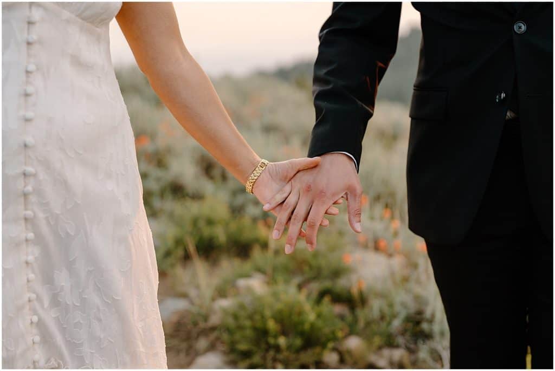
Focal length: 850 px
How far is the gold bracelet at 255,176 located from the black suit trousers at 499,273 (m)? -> 0.5 m.
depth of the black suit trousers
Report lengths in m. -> 1.7 m.
